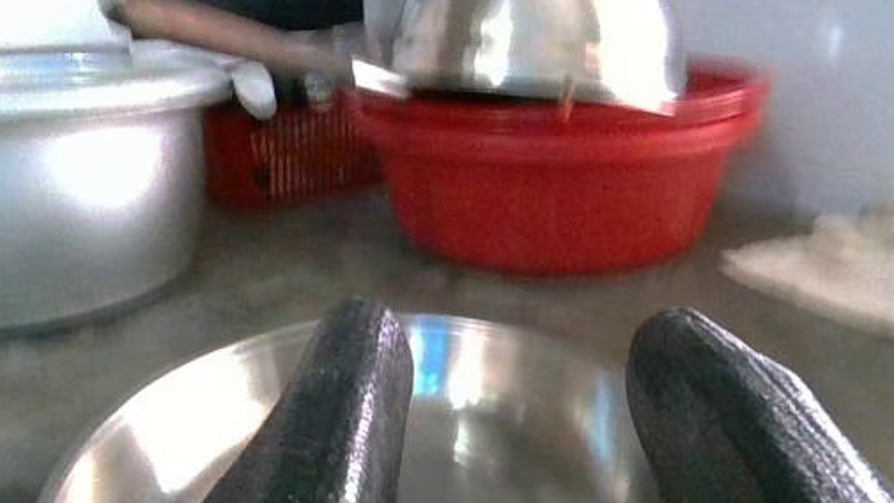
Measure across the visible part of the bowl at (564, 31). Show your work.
Real size ≈ 17.4 cm
Edges: (400, 16), (680, 42)
Apparent size = √((680 - 400)² + (42 - 16)²) = 281 px
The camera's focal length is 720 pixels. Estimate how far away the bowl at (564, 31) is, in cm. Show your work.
Distance = focal length · real size / apparent size = 720 · 17.4 / 281 = 44.6 cm
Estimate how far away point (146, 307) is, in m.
0.393
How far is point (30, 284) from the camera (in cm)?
34.9
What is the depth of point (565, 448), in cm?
25.6
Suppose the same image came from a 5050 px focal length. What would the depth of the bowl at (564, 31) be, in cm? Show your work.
Distance = focal length · real size / apparent size = 5050 · 17.4 / 281 = 312.7 cm
